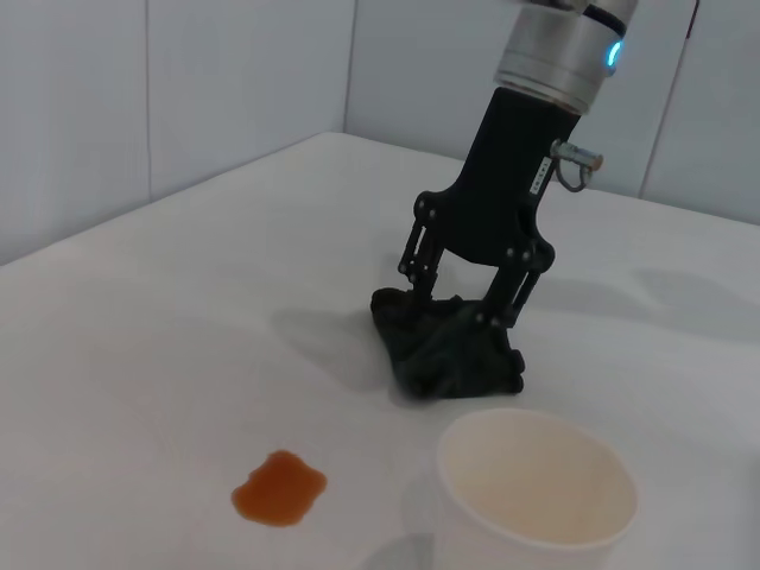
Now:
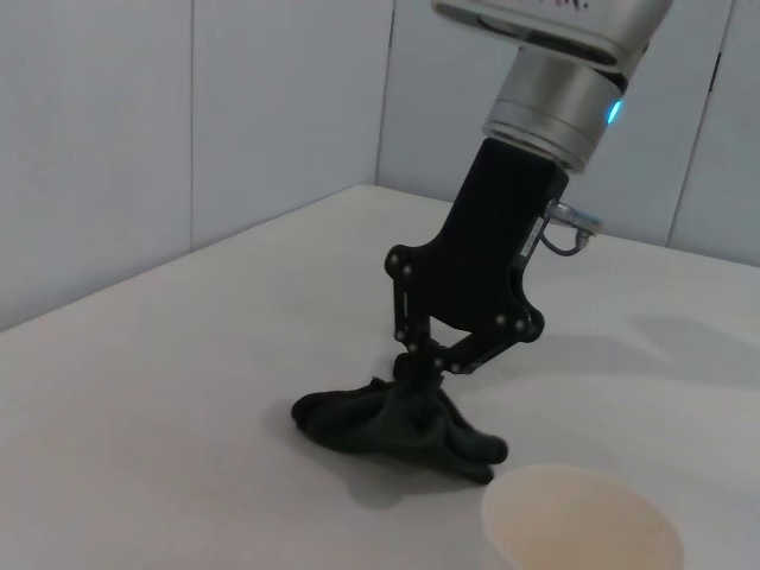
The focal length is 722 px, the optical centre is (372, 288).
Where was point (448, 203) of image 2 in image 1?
[419, 153]
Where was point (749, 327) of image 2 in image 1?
[722, 279]
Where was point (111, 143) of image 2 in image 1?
[61, 84]
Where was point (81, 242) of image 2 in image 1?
[32, 192]
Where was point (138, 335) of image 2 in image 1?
[96, 291]
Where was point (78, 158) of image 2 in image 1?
[26, 101]
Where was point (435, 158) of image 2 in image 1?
[406, 105]
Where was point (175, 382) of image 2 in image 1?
[137, 342]
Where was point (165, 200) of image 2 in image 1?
[122, 147]
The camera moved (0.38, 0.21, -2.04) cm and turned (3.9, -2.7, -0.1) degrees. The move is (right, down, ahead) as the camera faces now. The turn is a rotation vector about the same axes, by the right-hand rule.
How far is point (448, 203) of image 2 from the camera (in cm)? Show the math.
In image 1: (419, 153)
Lens distortion: small
Without the rotation = (419, 153) rotated by (-3.9, 2.7, 0.1) degrees = (453, 203)
Shift in x = 453 - 448 = 5 px, too small to triangulate
Depth by eye ≈ 95.9 cm
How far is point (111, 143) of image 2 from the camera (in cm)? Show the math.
In image 1: (61, 84)
Lens distortion: small
Without the rotation = (61, 84) rotated by (-3.9, 2.7, 0.1) degrees = (106, 139)
Shift in x = 106 - 111 = -5 px, too small to triangulate
Depth by eye ≈ 56.7 cm
